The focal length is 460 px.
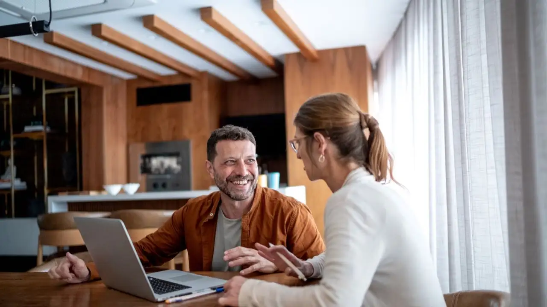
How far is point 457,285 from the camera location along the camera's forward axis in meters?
2.52

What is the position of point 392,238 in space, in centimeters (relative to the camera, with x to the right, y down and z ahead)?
(28, 20, 107)

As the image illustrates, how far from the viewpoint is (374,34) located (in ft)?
16.0

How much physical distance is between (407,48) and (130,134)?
407 cm

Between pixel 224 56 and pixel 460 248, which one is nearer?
pixel 460 248

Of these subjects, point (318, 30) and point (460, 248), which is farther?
point (318, 30)

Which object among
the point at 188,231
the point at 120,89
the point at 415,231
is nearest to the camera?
the point at 415,231

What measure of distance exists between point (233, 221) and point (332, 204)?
0.88 m

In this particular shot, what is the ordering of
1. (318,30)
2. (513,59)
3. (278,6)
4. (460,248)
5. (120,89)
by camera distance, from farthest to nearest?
(120,89)
(318,30)
(278,6)
(460,248)
(513,59)

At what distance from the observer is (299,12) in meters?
4.10

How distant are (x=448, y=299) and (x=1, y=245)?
6513 mm

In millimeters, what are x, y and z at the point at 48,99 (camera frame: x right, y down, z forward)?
(-3132, -752, 6352)

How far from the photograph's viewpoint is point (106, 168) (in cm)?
597

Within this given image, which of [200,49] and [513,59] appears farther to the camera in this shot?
[200,49]

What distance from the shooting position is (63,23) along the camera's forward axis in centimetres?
411

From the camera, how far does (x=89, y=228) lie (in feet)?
4.43

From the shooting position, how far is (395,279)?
3.61 ft

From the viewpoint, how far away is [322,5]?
12.9 feet

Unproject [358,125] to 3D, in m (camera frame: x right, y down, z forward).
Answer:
(0.23, -0.08, 1.25)

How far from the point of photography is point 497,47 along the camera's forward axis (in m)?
1.69

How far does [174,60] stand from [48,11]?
1912 millimetres

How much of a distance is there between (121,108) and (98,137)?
57 cm

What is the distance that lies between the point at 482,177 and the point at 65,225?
289 cm
